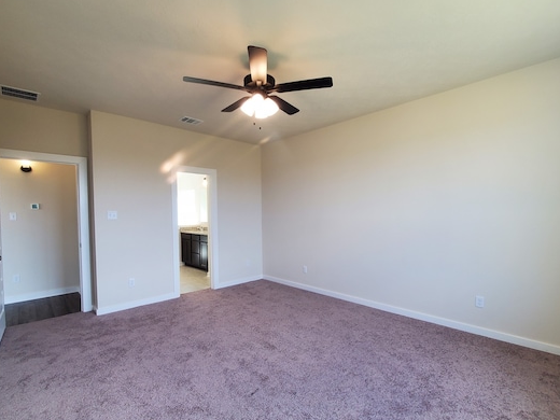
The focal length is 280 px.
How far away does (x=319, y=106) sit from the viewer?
369 centimetres

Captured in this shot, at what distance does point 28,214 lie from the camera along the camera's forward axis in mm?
4391

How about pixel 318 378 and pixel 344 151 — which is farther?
pixel 344 151

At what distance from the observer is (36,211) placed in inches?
175

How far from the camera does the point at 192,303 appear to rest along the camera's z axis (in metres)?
4.20

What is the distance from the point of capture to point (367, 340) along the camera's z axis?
9.78 feet

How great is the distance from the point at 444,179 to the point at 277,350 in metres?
2.69

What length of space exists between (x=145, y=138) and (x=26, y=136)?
138cm

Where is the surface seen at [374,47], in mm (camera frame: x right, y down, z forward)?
(790, -1362, 2469)

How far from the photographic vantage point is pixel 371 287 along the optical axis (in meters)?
4.04

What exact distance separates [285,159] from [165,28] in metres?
3.29

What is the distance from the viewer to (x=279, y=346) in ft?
9.32

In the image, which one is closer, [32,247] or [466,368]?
[466,368]

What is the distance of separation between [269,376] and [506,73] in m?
3.66

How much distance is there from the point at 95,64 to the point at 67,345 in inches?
110

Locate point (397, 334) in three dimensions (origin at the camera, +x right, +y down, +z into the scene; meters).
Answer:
(1.31, 1.39, 3.13)

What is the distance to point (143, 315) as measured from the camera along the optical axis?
368 cm

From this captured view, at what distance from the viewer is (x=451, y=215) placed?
3.32 m

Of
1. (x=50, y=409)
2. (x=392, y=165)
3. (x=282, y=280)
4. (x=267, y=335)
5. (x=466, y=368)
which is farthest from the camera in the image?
(x=282, y=280)

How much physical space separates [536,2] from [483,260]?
7.43 ft

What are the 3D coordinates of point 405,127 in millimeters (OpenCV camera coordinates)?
(1590, -1041, 3697)

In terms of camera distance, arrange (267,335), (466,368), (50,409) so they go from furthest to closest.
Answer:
(267,335) → (466,368) → (50,409)
